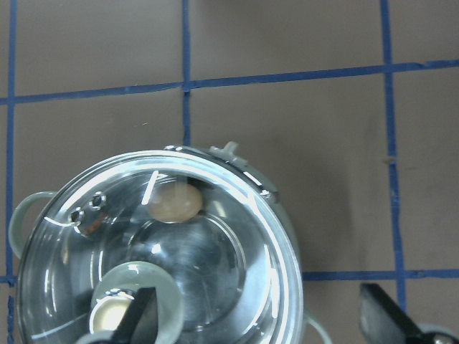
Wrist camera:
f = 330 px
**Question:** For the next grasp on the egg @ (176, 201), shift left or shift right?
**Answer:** Left

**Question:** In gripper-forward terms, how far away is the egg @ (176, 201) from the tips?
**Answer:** 0.183 m

